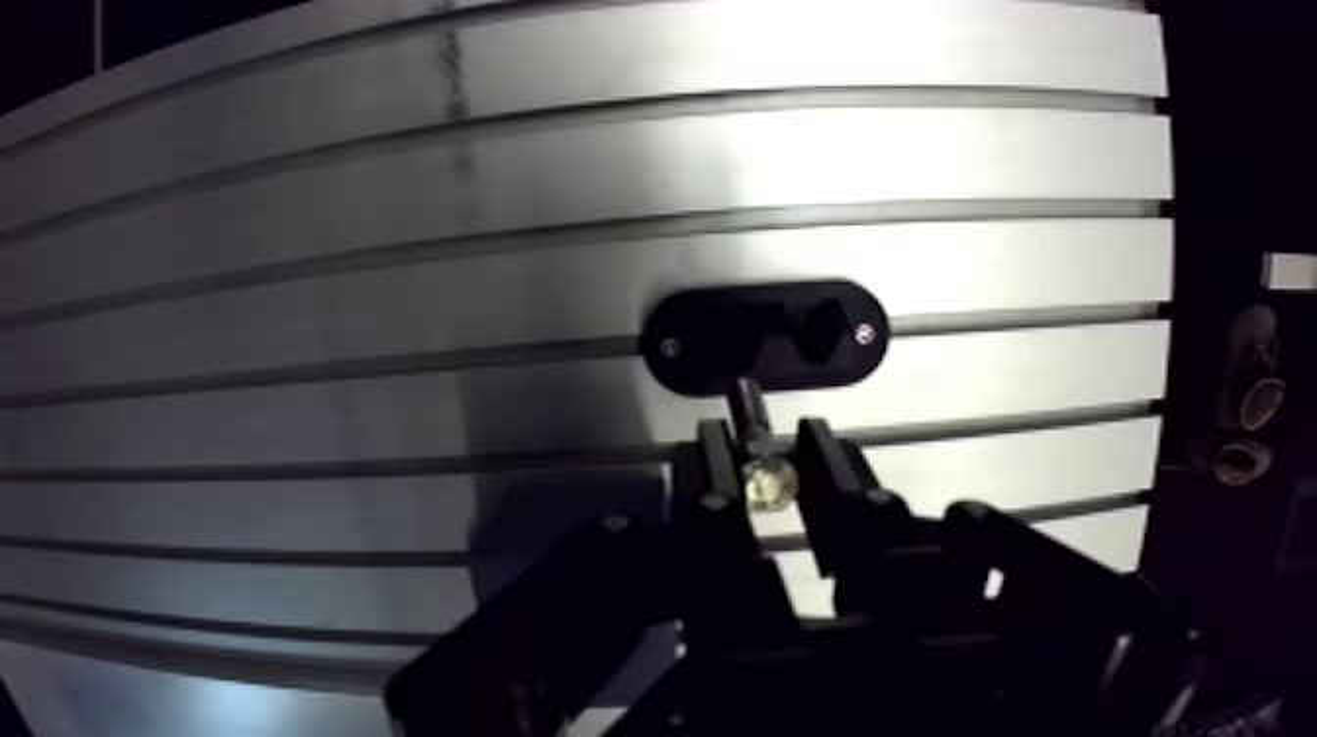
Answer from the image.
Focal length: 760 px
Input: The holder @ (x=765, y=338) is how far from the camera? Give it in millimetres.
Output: 302 mm
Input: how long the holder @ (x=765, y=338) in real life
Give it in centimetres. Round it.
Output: 11 cm
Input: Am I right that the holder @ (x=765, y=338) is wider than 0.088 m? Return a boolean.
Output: false
